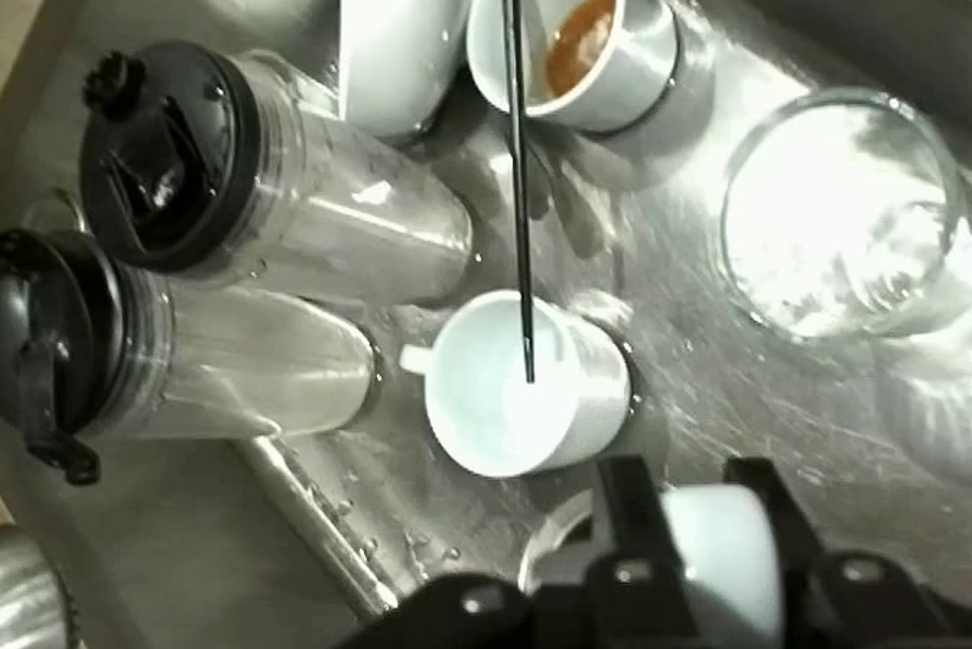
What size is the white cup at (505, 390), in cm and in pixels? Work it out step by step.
Real span ≈ 9.9 cm
Edge pixels: (432, 427), (611, 339)
Span in pixels = √((611 − 432)² + (427 − 339)²) = 199 px
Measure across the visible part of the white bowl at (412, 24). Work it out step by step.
Real span ≈ 6.0 cm
Edge pixels: (339, 22), (466, 26)
Span in pixels = √((466 − 339)² + (26 − 22)²) = 127 px
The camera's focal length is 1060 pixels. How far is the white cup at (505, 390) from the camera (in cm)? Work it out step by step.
Distance = focal length × real span / span in pixels = 1060 × 9.9 / 199 = 52.7 cm
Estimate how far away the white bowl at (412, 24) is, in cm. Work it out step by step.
Distance = focal length × real span / span in pixels = 1060 × 6.0 / 127 = 50.1 cm
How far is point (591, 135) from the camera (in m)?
0.55
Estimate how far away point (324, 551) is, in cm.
65.8
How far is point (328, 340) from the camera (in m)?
0.61
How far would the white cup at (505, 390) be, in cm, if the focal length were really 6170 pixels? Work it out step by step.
Distance = focal length × real span / span in pixels = 6170 × 9.9 / 199 = 306.9 cm
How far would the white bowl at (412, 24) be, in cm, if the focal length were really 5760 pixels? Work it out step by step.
Distance = focal length × real span / span in pixels = 5760 × 6.0 / 127 = 272.1 cm
